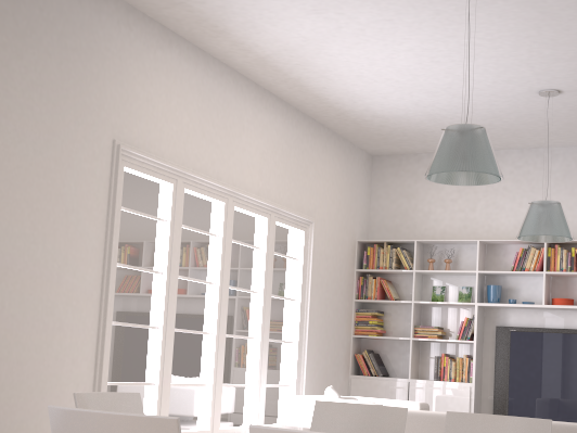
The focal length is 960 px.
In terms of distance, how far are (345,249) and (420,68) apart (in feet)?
9.59

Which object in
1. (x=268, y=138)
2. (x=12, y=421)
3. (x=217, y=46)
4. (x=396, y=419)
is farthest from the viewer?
(x=268, y=138)

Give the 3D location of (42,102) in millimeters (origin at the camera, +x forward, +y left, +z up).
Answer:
(5833, 1497, 693)

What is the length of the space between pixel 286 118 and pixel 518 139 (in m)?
2.53

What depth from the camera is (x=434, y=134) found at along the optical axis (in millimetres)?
9863

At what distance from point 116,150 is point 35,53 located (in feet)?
3.14

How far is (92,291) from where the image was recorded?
6246 millimetres

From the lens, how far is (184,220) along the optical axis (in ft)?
24.3

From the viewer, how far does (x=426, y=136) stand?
32.7ft

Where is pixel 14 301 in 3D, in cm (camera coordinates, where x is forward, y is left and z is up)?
(556, 161, -50)

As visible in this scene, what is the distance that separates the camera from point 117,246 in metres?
6.52

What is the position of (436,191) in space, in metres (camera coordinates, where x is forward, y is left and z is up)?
(10.63, -1.62, 0.27)

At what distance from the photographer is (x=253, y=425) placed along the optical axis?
261 centimetres

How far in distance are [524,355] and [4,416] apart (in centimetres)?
590

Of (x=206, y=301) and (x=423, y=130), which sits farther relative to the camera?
(x=423, y=130)

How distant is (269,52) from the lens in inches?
298

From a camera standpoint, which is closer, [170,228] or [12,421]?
[12,421]

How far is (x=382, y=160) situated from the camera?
10962 millimetres

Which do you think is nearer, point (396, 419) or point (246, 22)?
point (396, 419)

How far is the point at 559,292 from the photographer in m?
9.81

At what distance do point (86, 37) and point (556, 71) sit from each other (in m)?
3.70

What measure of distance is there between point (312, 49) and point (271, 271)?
2.17 meters

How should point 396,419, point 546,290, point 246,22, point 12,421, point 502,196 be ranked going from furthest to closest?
point 502,196 → point 546,290 → point 246,22 → point 12,421 → point 396,419
